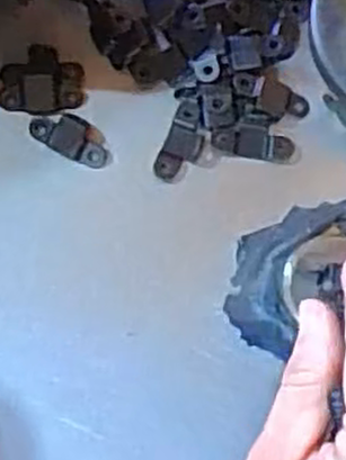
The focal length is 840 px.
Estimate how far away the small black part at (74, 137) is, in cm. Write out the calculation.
Edge pixels: (33, 118), (109, 163)
Actual size ≈ 3.7 cm
Size in the image = √((109 - 33)² + (163 - 118)²) = 88 px
Depth = focal length · actual size / size in the image = 840 · 3.7 / 88 = 35.3 cm
